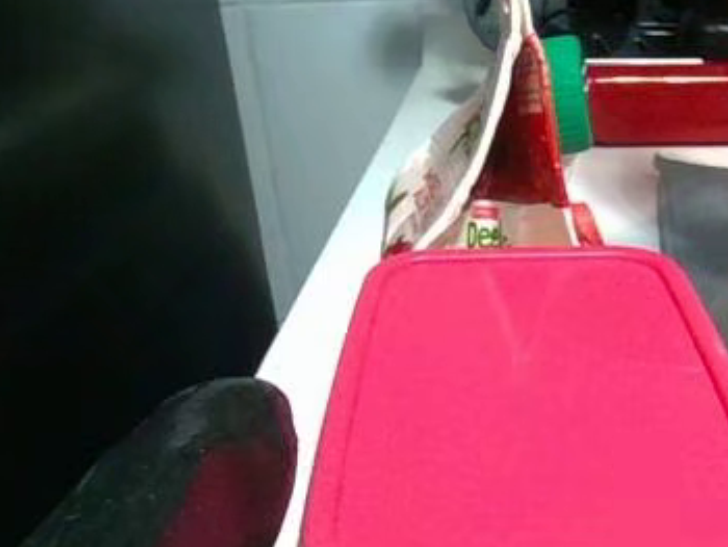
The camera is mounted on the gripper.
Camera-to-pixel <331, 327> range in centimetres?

30.1cm.

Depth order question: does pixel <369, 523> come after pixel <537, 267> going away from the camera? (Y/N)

N.

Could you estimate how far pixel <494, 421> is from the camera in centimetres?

12.6cm.

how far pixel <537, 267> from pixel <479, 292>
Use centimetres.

1.6cm.

